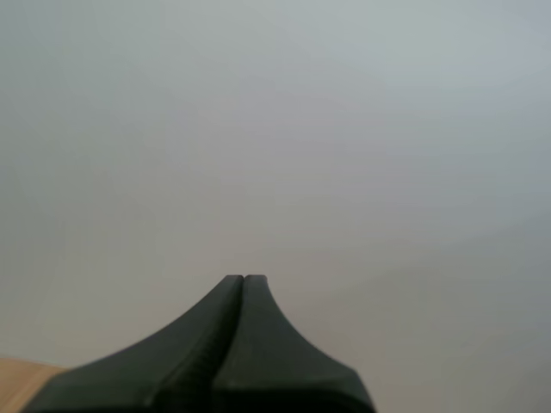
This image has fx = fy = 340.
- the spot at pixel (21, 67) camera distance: 391 millimetres
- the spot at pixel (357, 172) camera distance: 440 millimetres
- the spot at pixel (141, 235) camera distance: 447 millimetres
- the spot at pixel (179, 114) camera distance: 412 millimetres
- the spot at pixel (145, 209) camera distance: 438 millimetres
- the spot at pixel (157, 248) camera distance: 452 millimetres
